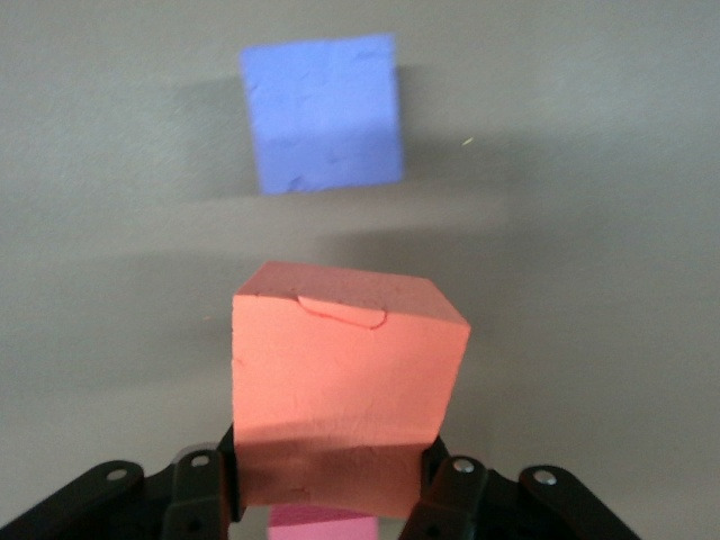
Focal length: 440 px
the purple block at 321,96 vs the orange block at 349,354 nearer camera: The orange block.
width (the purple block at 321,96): 61 millimeters.
